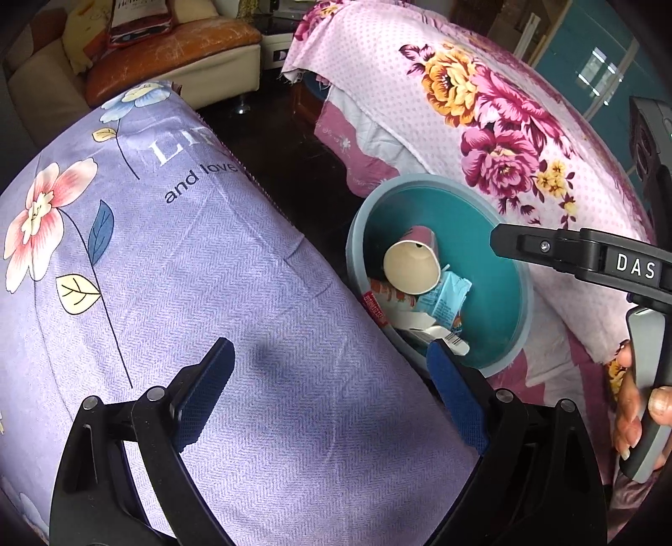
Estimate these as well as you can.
Tell me how far it is between the surface at 532,361 and the surface at 302,433. Reply in plain English.

Somewhere around 47 cm.

Tell me how far it is between the surface at 267,432 and the surface at 485,306. Reply in plain English.

Somewhere around 33 cm.

Tell me how far it is between the surface at 371,373 and the surface at 242,399. Reply in plain English.

Somewhere around 7 cm.

depth of the surface at 267,432
Reply in plain English.

Roughly 11 cm from the viewpoint.

